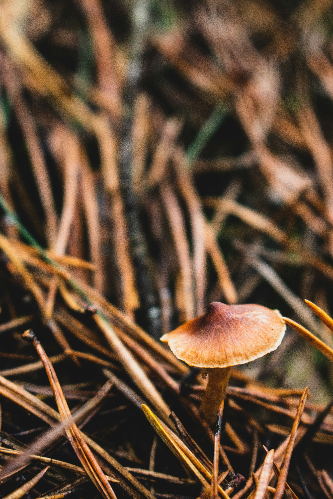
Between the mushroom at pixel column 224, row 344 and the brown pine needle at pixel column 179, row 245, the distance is 4 cm.
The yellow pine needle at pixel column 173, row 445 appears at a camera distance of 5 cm.
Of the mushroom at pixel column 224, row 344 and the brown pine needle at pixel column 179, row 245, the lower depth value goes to the mushroom.
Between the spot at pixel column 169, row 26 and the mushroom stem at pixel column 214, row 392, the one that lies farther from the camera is the spot at pixel column 169, row 26.
